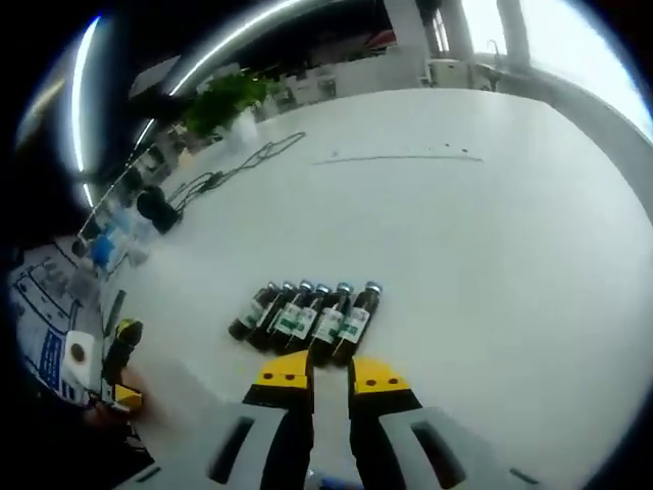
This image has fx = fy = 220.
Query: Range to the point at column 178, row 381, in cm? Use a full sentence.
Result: The depth of the point at column 178, row 381 is 16.9 cm.
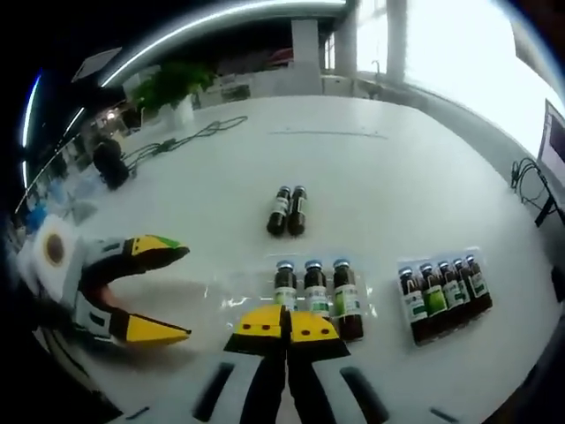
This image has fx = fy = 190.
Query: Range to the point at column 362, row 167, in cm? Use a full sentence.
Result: The depth of the point at column 362, row 167 is 28.7 cm.
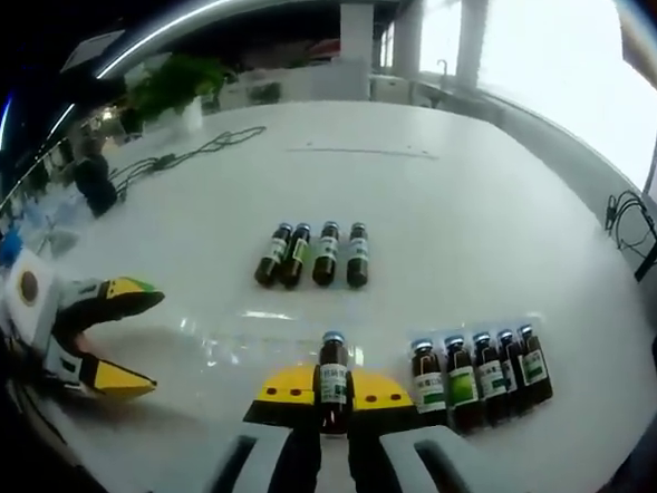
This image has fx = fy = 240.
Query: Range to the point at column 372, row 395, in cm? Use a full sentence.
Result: The depth of the point at column 372, row 395 is 7.9 cm.
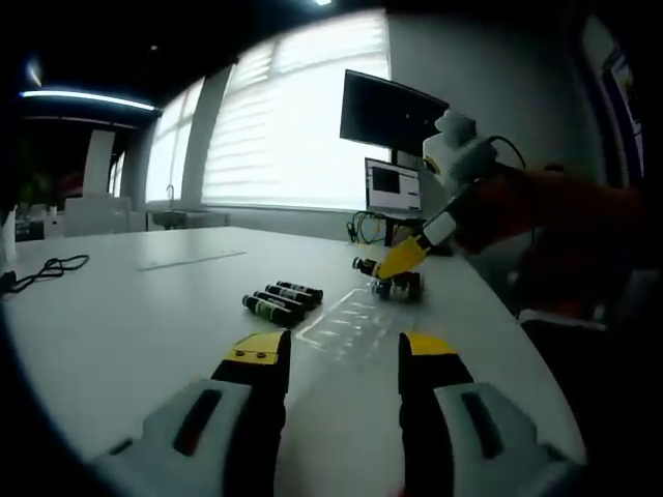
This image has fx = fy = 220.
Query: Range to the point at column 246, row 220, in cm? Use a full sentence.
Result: The depth of the point at column 246, row 220 is 169.3 cm.
